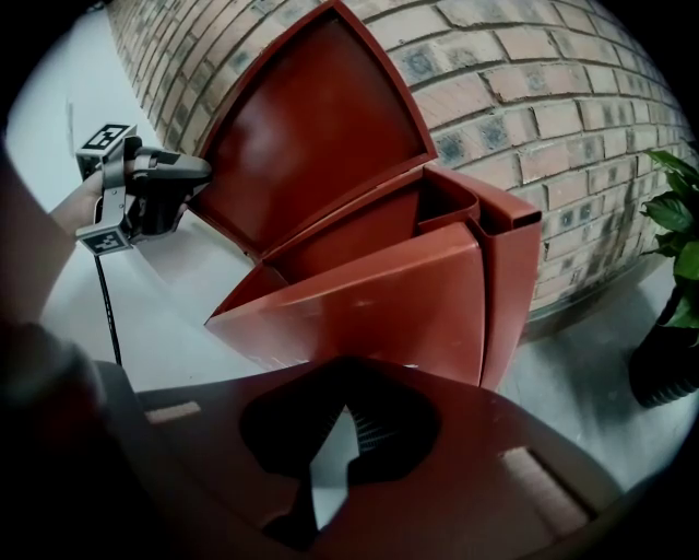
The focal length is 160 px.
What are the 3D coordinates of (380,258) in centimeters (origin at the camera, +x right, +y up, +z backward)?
(1.2, 0.6, -6.1)

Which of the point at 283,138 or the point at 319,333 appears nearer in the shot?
the point at 319,333

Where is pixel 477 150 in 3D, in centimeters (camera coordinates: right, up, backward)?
(17.7, 17.4, -16.0)

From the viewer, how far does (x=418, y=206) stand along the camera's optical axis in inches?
7.65

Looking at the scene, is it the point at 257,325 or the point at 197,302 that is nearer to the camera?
the point at 257,325

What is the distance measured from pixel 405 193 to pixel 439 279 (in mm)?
179

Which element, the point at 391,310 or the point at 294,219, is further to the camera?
the point at 294,219

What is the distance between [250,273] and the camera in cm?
28.8

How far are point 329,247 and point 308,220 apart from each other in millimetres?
56

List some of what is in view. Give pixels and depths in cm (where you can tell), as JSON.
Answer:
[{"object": "white wall", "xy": [55, 77]}, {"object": "thin black cable", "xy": [108, 312]}, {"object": "grey floor", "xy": [591, 371]}, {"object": "red fire extinguisher box", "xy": [372, 295], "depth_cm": 6.1}, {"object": "potted plant", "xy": [678, 230]}]

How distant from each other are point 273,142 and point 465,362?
0.316 meters

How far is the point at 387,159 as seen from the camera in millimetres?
177

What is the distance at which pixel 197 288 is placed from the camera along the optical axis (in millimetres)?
264

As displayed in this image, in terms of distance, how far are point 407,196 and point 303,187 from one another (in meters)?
0.151

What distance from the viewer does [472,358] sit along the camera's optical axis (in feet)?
0.236

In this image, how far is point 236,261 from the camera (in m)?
0.346

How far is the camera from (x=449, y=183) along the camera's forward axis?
3.79 inches

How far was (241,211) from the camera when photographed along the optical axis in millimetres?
274
